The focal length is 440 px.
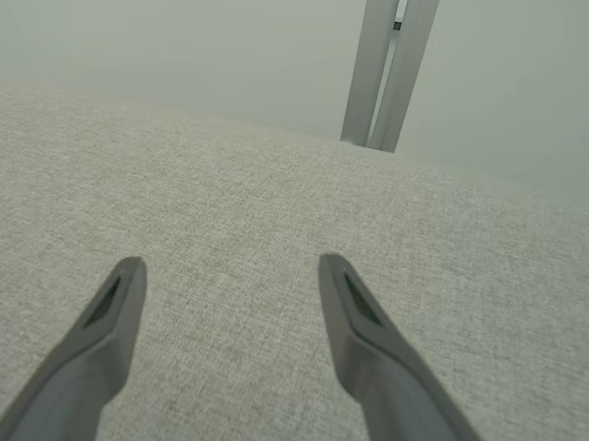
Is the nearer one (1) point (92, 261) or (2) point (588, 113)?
(1) point (92, 261)

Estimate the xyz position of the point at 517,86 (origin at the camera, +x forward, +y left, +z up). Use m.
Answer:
(0.537, -0.244, 0.149)

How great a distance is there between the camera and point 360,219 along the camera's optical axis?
0.219 metres

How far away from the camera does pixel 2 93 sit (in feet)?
1.067

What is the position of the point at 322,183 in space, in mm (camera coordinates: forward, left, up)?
(249, -15, 20)

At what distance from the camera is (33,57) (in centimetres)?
71.3

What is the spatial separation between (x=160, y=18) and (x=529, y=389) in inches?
25.27

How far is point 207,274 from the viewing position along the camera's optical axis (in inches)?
6.64

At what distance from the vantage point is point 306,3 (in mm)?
558

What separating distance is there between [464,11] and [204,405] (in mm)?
523

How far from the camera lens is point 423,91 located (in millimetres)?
569

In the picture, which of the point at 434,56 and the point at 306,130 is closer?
the point at 434,56

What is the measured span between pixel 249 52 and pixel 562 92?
37.2cm

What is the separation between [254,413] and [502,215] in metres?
0.182

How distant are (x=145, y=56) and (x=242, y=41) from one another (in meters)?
0.166

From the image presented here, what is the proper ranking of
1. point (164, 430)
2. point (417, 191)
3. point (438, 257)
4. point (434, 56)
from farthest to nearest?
1. point (434, 56)
2. point (417, 191)
3. point (438, 257)
4. point (164, 430)

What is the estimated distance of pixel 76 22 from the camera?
0.656 meters

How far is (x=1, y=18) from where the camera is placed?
27.16 inches

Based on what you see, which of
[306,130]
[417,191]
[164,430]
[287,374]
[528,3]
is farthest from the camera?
[306,130]

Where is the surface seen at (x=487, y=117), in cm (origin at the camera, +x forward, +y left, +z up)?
(56.2, -22.4, 12.0)

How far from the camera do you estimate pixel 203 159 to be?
25.5cm

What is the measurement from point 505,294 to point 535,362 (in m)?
0.034
